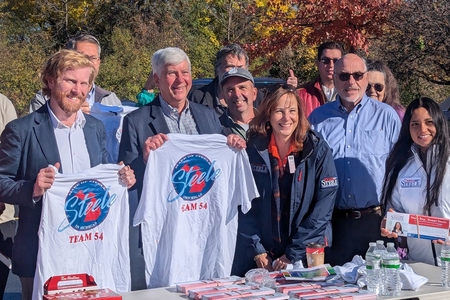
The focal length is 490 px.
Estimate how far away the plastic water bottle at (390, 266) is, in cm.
309.0
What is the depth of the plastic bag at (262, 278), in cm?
321.1
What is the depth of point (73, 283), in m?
2.863
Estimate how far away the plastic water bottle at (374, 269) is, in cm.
313.3
